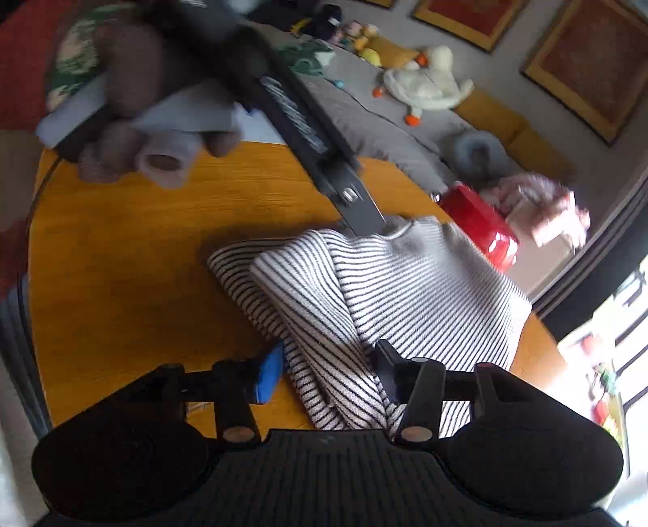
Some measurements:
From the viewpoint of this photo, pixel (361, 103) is 174 centimeters away.
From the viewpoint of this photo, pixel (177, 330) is 16 centimeters away.
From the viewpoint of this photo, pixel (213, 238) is 22 centimeters away.
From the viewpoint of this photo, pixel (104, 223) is 18 centimeters away.
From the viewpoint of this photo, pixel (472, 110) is 144 centimeters away.
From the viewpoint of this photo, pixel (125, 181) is 22 centimeters away.
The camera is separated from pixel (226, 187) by 28 centimeters.
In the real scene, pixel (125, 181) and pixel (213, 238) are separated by 11 centimeters, point to point.
